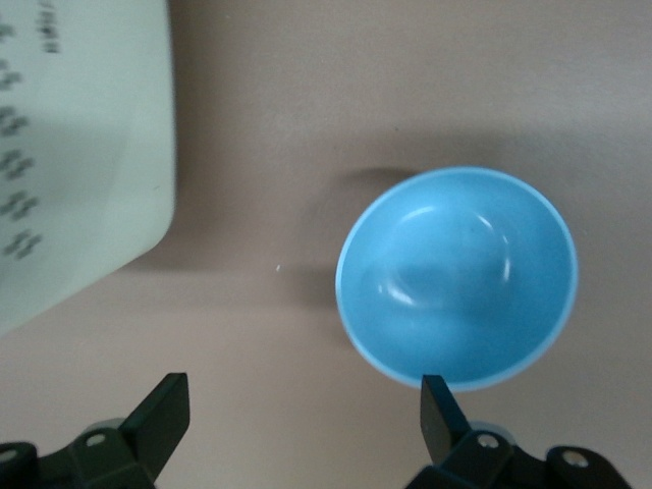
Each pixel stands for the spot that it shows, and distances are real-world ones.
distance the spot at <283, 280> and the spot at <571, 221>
They're about 7.9 in apart.
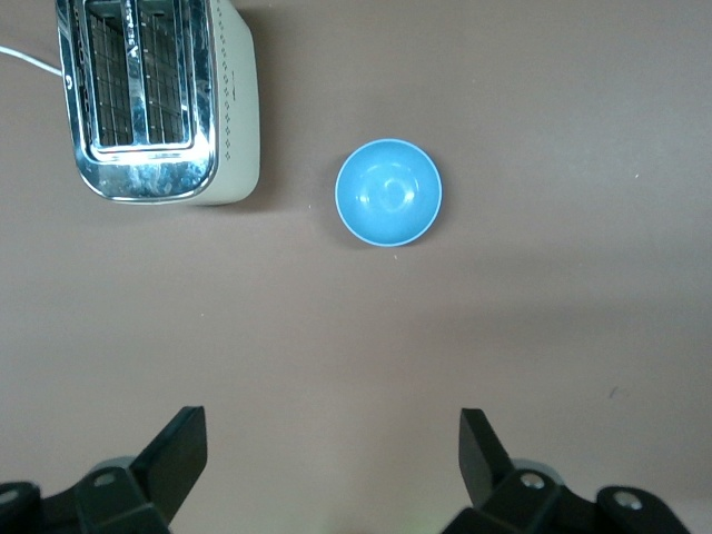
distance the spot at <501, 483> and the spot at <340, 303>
They're about 20.3 in apart.
